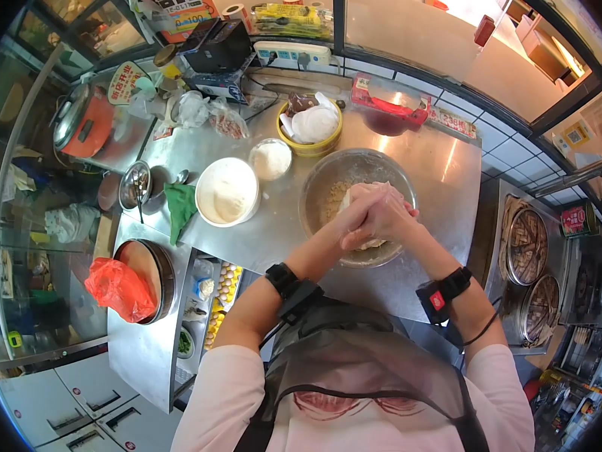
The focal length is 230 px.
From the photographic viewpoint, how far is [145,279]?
0.635 meters

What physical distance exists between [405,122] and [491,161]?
0.431 metres

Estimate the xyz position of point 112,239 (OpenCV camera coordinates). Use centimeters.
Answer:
(-78.6, 6.2, 72.8)

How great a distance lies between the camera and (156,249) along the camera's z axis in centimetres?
63.4

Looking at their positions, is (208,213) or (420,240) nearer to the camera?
(420,240)

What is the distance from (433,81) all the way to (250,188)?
0.599 meters

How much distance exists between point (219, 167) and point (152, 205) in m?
0.351

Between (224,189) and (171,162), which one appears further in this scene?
(171,162)

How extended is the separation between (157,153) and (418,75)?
0.894 meters

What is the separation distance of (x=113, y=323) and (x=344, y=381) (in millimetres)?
1031

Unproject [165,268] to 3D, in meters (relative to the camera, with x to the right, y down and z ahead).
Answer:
(-0.421, 0.135, 0.624)

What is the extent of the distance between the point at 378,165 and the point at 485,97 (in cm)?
40.3

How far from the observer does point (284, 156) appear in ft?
1.937

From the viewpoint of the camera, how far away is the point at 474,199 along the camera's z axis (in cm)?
53.7

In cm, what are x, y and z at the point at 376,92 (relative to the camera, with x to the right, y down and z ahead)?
(20.9, -36.9, 54.1)

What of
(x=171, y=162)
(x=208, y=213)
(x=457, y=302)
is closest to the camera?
(x=457, y=302)

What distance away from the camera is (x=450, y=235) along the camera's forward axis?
1.799ft

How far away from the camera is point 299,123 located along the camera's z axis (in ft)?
1.821

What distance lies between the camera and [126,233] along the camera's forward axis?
0.700 metres

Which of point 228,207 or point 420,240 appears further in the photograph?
point 228,207

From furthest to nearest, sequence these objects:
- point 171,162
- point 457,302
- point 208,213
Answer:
point 171,162 → point 208,213 → point 457,302

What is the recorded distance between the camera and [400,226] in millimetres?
331

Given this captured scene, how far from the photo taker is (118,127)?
741mm
